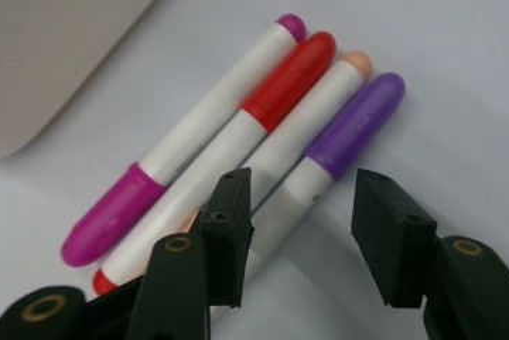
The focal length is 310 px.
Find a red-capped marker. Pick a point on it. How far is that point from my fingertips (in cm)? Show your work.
Where the fingertips would meet: pixel (297, 188), depth: about 11.2 cm
Red-capped marker: pixel (267, 105), depth: about 12.1 cm
Forward = object depth - fingertip depth = 12.1 - 11.2 = 0.9 cm
Right of the fingertips: about -1.1 cm
Down from the fingertips: about -3.2 cm
Straight-line distance = sqrt(forward^2 + right^2 + down^2) = sqrt(0.9^2 + (-1.1)^2 + (-3.2)^2) = 3.5 cm
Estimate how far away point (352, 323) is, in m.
0.115
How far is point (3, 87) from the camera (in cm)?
11.1
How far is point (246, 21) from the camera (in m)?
0.144
